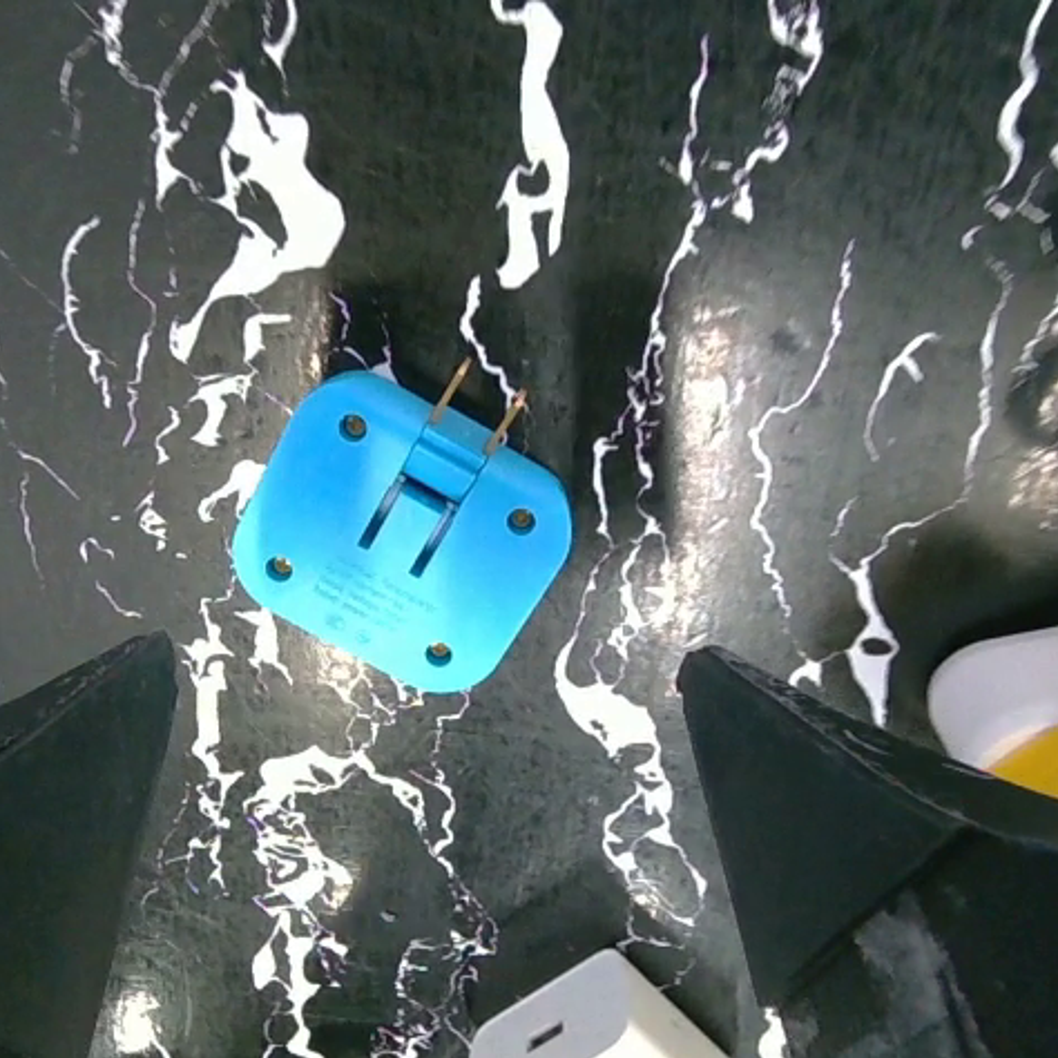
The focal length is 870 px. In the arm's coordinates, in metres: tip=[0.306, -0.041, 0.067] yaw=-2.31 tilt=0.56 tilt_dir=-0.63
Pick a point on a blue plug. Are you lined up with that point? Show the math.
Blue plug: at (400, 534)
Where the gripper would land: (448, 577)
Error right in the picture: about -0.011 m
Error up in the picture: about 0.009 m
Picture right, in the arm's axes = (cos(yaw), sin(yaw)) = (cos(-2.31), sin(-2.31)) = (-0.674, -0.739)
Picture up, in the arm's axes = (-sin(yaw), cos(yaw)) = (0.739, -0.674)
Move = error right * picture right + error up * picture up = -0.011 * (-0.674, -0.739) + 0.009 * (0.739, -0.674) = (0.014, 0.002) m
Goal = tip + move = (0.306, -0.041) + (0.014, 0.002) = (0.320, -0.039) m
Length of the move = sqrt(0.014^2 + 0.002^2) = 0.014 m
Lined up (within 0.02 m)? 0.014 < 0.02, so yes
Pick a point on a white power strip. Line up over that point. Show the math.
White power strip: at (599, 1021)
Where the gripper would land: (448, 577)
Error right in the picture: about 0.040 m
Error up in the picture: about -0.117 m
Picture right, in the arm's axes = (cos(yaw), sin(yaw)) = (cos(-2.31), sin(-2.31)) = (-0.674, -0.739)
Picture up, in the arm's axes = (-sin(yaw), cos(yaw)) = (0.739, -0.674)
Move = error right * picture right + error up * picture up = 0.040 * (-0.674, -0.739) + (-0.117) * (0.739, -0.674) = (-0.113, 0.049) m
Goal = tip + move = (0.306, -0.041) + (-0.113, 0.049) = (0.193, 0.008) m
Length of the move = sqrt((-0.113)^2 + 0.049^2) = 0.123 m
Already lined up (within 0.02 m)? 0.123 >= 0.02, so no
